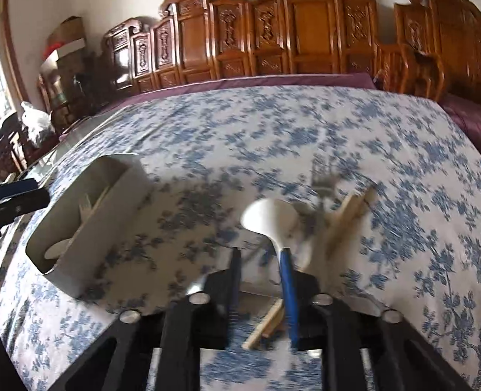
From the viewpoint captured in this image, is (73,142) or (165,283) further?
(73,142)

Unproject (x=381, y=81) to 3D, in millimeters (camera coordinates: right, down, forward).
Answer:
(613, -518, 781)

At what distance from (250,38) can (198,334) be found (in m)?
1.347

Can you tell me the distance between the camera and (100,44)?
1.387 metres

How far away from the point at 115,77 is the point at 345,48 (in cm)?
172.3

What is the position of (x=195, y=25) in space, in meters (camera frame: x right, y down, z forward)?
(-0.305, -1.044, 1.108)

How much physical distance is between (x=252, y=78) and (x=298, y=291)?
3.874ft

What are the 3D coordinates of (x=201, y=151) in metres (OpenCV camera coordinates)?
(-0.065, -0.073, 0.372)

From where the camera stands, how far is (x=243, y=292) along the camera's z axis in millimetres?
184

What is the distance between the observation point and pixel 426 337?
4.25 inches

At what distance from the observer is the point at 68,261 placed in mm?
185

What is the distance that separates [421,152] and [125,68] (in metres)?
1.931

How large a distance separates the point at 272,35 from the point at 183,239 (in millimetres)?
1209

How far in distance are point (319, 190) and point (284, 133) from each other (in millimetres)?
151

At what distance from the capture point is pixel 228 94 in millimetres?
584

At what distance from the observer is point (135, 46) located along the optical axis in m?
1.315

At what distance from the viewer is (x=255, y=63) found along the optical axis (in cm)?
112.0

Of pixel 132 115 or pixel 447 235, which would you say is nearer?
pixel 447 235

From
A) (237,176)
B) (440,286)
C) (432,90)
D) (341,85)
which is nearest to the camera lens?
(440,286)

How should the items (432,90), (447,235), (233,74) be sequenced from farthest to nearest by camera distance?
(233,74), (432,90), (447,235)

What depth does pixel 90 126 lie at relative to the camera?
746mm

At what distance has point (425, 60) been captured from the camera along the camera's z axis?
0.473 metres

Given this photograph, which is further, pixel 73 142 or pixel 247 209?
pixel 73 142
